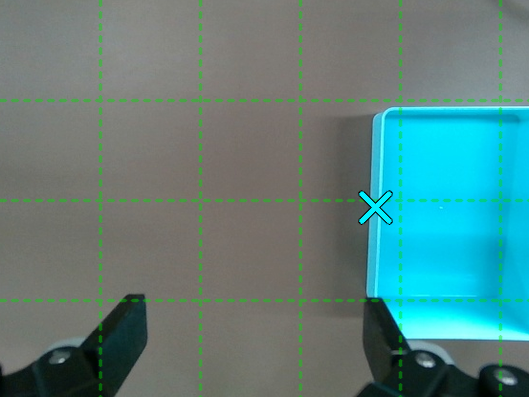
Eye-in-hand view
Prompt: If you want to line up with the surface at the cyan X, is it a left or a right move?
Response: right

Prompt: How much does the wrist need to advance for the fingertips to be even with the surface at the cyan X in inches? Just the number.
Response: 14.7

